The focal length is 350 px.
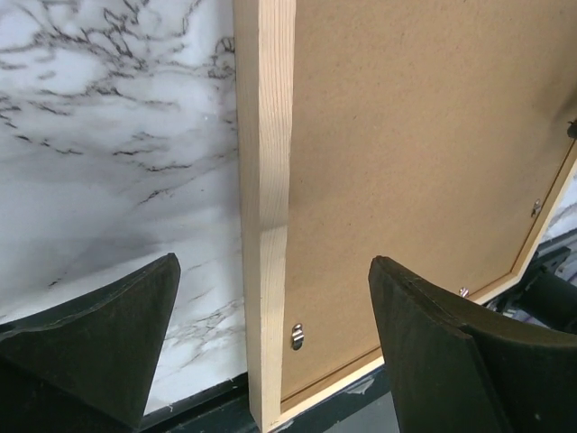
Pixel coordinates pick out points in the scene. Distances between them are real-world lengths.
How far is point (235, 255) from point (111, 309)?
0.10 metres

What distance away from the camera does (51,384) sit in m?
0.07

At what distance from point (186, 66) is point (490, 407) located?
0.442ft

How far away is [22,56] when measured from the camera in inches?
4.08

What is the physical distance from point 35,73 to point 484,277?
0.40 metres

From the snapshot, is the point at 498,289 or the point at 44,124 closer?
the point at 44,124

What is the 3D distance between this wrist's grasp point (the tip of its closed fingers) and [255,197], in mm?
30

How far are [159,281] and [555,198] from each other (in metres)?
0.39

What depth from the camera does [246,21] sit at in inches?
4.77

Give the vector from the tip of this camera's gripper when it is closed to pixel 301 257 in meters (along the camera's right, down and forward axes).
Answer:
(0.012, 0.002, 0.050)

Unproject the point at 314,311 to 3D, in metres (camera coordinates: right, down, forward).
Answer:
(0.015, 0.059, 0.230)

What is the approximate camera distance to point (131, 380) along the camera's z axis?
0.337ft

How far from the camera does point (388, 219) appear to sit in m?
0.23

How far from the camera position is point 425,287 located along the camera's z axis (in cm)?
10.6

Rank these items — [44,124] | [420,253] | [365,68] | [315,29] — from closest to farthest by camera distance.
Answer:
1. [44,124]
2. [315,29]
3. [365,68]
4. [420,253]

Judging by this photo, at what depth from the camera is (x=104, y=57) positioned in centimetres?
11.4

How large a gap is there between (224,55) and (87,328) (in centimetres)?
10.5

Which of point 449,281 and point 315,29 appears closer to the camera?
point 315,29

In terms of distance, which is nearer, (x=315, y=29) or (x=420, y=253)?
(x=315, y=29)

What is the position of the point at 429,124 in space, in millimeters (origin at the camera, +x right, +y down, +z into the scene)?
(80, -56, 203)

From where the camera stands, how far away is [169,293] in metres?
0.14

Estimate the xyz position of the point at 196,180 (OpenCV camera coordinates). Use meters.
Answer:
(-0.041, -0.017, 0.153)

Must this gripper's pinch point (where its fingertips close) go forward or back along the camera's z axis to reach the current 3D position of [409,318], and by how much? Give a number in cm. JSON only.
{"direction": "back", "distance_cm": 4.5}

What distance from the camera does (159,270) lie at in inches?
4.97

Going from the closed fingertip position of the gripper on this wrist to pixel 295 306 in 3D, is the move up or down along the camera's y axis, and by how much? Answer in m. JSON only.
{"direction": "down", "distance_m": 0.034}

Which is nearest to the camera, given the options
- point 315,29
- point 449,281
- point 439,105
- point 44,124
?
point 44,124

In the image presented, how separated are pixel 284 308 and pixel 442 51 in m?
0.17
